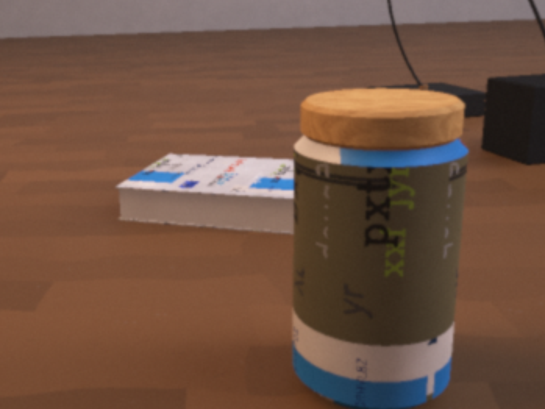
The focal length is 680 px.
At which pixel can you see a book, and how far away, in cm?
[213,194], 51.8 cm

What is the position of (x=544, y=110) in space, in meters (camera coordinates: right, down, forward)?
(0.259, -0.091, 0.688)

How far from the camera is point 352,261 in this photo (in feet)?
0.901

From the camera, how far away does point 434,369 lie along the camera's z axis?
0.295m

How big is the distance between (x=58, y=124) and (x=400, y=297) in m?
0.781

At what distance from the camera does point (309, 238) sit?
0.285 metres

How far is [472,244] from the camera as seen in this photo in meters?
0.494

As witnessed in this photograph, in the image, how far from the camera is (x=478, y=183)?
64.2 centimetres

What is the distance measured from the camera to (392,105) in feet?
0.892

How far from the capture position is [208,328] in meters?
0.369

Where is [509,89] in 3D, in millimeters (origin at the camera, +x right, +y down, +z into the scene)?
(236, -115, 713)

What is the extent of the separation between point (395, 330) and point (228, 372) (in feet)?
0.293

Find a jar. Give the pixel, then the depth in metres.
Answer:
(377, 245), 0.270 metres

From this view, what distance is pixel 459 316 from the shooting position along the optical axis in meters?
0.387
